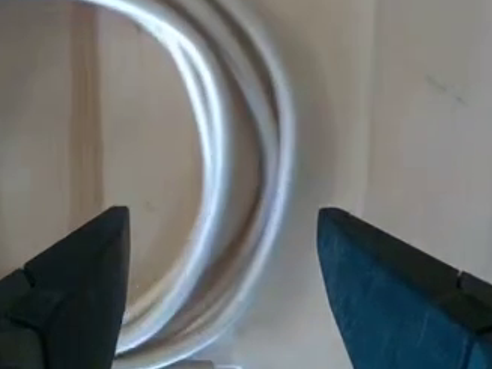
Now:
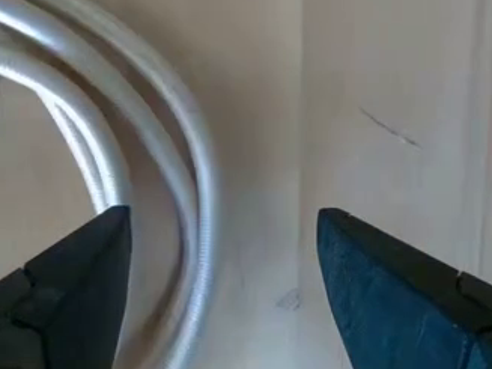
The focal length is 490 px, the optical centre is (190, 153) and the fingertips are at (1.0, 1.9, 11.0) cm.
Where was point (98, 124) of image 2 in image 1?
[209, 64]
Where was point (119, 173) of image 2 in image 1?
[228, 108]
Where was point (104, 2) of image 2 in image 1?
out of view
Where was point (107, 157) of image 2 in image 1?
[214, 93]
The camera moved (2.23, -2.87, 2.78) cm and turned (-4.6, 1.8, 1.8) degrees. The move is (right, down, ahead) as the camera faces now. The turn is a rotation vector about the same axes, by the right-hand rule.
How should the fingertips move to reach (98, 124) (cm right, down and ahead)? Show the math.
Same point in image 1: (209, 64)
Lens distortion: small
Corrected for the turn = (209, 64) rotated by (4.6, -1.8, -1.8) degrees = (190, 22)
Disparity in y = 22 - 124 = -102 px
Pixels from centre = 22 - 153 = -131 px
Depth = (focal length · move down - pixels from centre · move ahead) / disparity = (490 · (-2.87) - (-131) · 2.78) / (-102) = (-1406.3 - (-364.18)) / (-102) = -1042.12 / (-102) = 10.2 cm
Right of the camera = (x - centre x) · depth / focal length = (98 - 190) · 10.2 / 490 = -1.9 cm
Down from the camera = (y - centre y) · depth / focal length = (124 - 153) · 10.2 / 490 = -0.6 cm
From the fingertips = (right, down, depth) - fingertips = (-1.9, -0.6, 10.2) - (1.0, 1.9, 11.0) = (-2.9, -2.5, -0.8) cm
Between the fingers? no
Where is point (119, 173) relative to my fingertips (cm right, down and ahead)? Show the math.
Same point in image 1: (228, 108)
Lens distortion: small
Corrected for the turn = (228, 108) rotated by (4.6, -1.8, -1.8) degrees = (211, 67)
Disparity in y = 67 - 173 = -106 px
Pixels from centre = 67 - 153 = -86 px
Depth = (focal length · move down - pixels from centre · move ahead) / disparity = (490 · (-2.87) - (-86) · 2.78) / (-106) = (-1406.3 - (-239.08)) / (-106) = -1167.22 / (-106) = 11.0 cm
Right of the camera = (x - centre x) · depth / focal length = (119 - 190) · 11.0 / 490 = -1.6 cm
Down from the camera = (y - centre y) · depth / focal length = (173 - 153) · 11.0 / 490 = 0.4 cm
From the fingertips = (right, down, depth) - fingertips = (-1.6, 0.4, 11.0) - (1.0, 1.9, 11.0) = (-2.6, -1.5, 0.0) cm
Between the fingers? maybe
